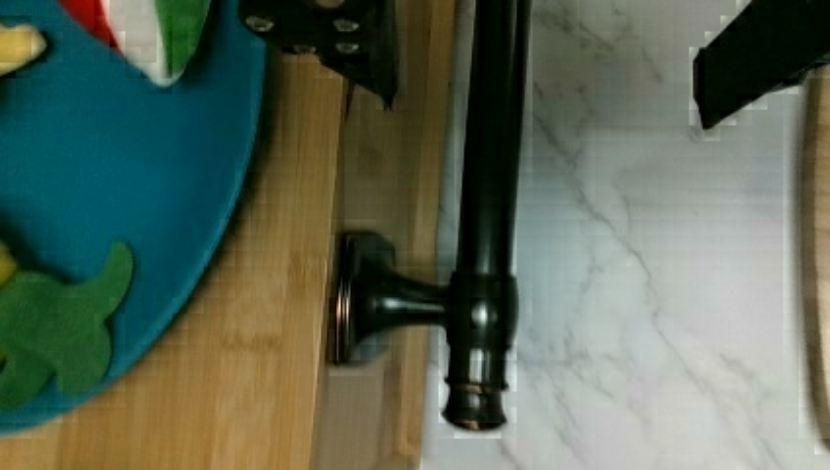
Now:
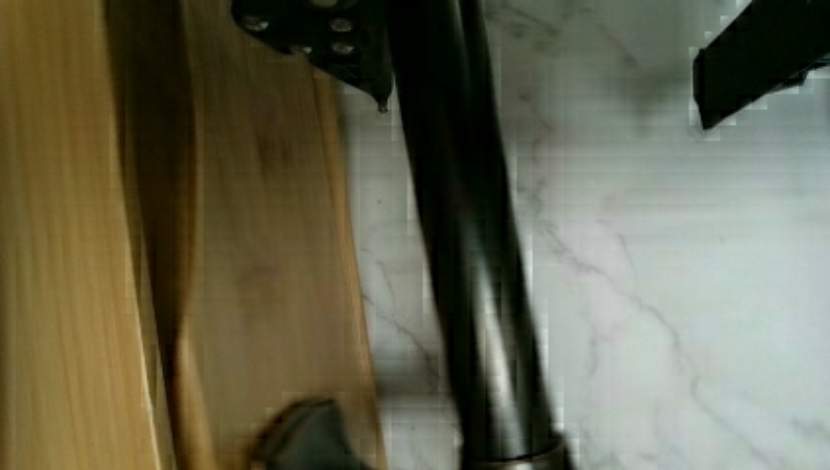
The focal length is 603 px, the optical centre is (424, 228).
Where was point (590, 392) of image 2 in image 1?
[579, 304]
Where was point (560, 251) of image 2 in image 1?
[582, 202]
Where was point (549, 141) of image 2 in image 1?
[589, 124]
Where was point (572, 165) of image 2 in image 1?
[602, 143]
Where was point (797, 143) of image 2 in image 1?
[768, 156]
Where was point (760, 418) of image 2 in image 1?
[698, 346]
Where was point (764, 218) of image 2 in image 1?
[732, 205]
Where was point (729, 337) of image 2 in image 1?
[687, 284]
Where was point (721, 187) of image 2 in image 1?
[705, 177]
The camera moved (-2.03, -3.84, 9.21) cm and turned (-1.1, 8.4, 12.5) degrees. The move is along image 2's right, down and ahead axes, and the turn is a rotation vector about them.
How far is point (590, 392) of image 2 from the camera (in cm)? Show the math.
Match in image 1: (579, 304)
Lens distortion: small
With the camera's turn undone = (579, 304) rotated by (1.1, -8.4, -12.5) degrees = (499, 266)
Shift in y = 266 − 392 = -126 px
Pixels from centre = 266 − 228 = 38 px
Depth = (focal length × move down − pixels from centre × move ahead) / shift = (603 × (-3.84) − 38 × 9.21) / (-126) = (-2315.52 − 349.98) / (-126) = -2665.5 / (-126) = 21.2 cm
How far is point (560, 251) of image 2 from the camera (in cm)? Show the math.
Match in image 1: (582, 202)
Lens distortion: small
With the camera's turn undone = (582, 202) rotated by (1.1, -8.4, -12.5) degrees = (481, 168)
Shift in y = 168 − 251 = -83 px
Pixels from centre = 168 − 228 = -60 px
Depth = (focal length × move down − pixels from centre × move ahead) / shift = (603 × (-3.84) − (-60) × 9.21) / (-83) = (-2315.52 − (-552.6)) / (-83) = -1762.92 / (-83) = 21.2 cm
